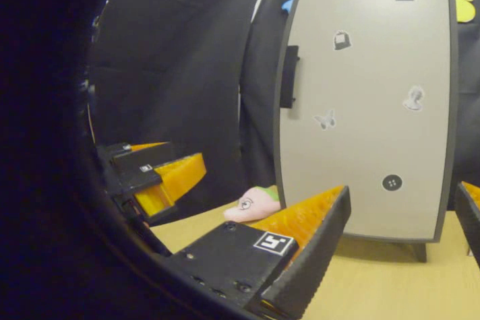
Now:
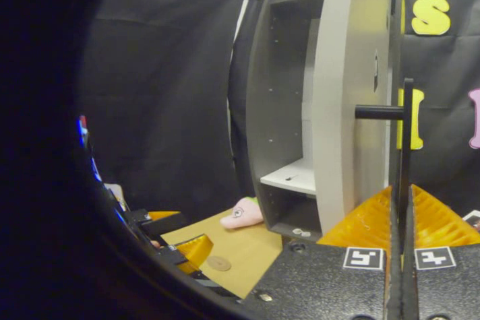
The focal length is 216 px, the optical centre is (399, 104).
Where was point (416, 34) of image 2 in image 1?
hidden
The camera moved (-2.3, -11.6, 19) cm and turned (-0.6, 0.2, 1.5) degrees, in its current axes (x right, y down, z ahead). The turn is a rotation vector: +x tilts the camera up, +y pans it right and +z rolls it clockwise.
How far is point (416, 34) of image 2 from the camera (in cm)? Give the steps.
In image 1: hidden, so can't triangulate
Depth ≈ 94.8 cm
